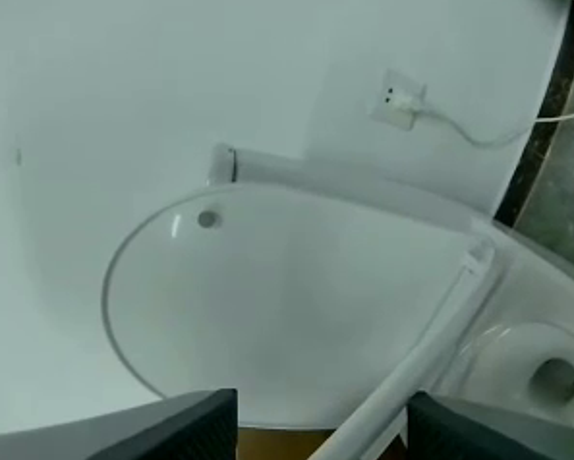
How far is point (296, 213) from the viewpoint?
0.259 metres

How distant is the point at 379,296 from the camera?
0.308 m

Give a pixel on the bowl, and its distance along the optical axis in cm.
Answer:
(571, 379), 32.0 cm

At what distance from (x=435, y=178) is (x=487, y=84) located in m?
0.223

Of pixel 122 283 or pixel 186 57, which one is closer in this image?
pixel 122 283

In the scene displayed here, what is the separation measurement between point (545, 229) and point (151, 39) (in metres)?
0.874

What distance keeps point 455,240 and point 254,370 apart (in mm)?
285

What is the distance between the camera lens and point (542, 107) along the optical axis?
50.3cm

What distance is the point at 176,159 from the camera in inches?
17.77

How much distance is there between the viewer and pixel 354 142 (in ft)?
1.596

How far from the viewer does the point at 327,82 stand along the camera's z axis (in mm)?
441

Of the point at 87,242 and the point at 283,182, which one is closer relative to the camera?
the point at 283,182

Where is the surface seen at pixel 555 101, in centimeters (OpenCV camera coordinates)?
(62.1, -32.1, 50.0)

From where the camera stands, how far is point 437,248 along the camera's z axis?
0.951 ft

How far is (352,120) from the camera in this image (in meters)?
0.472

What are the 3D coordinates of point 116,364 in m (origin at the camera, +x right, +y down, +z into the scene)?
(-0.399, 0.301, 0.594)

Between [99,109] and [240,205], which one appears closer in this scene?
[240,205]

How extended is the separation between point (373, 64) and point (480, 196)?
1.241ft
